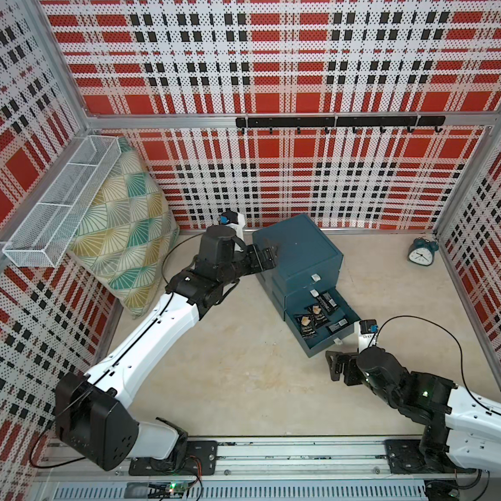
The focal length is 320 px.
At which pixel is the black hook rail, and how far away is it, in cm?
(382, 122), 90.3 cm
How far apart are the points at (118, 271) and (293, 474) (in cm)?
69.2
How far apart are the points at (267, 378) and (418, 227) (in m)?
0.849
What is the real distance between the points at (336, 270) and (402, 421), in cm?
43.5
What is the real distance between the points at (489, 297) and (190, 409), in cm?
95.8
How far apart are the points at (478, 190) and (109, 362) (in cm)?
115.9
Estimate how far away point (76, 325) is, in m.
0.893
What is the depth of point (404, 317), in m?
0.716
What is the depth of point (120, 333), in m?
0.966
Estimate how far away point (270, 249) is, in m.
0.685
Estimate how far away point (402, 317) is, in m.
0.710
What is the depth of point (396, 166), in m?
1.074
